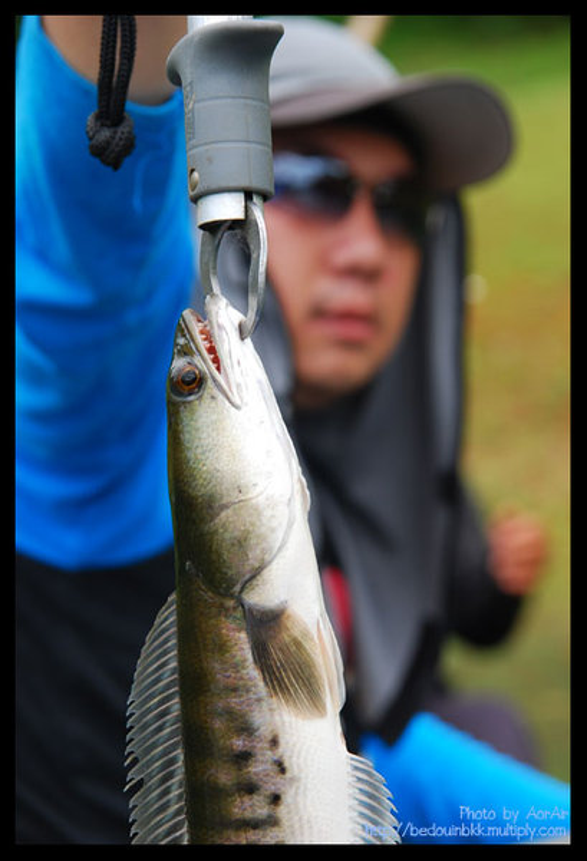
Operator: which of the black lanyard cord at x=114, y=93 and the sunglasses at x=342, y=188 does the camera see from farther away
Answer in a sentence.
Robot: Depth comparison of the black lanyard cord at x=114, y=93 and the sunglasses at x=342, y=188: the farther is the sunglasses.
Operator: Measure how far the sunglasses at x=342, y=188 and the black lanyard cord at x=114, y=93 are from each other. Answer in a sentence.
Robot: The segment joining the sunglasses at x=342, y=188 and the black lanyard cord at x=114, y=93 has a length of 39.9 centimetres.
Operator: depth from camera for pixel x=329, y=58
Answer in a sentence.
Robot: The distance from the camera to pixel x=329, y=58 is 106.5 centimetres.
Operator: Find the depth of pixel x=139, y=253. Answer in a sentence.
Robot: The distance between the lens and pixel x=139, y=253 is 74.1 centimetres.
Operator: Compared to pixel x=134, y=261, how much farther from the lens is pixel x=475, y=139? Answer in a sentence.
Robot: Pixel x=475, y=139 is more remote from the camera than pixel x=134, y=261 by 32.3 centimetres.
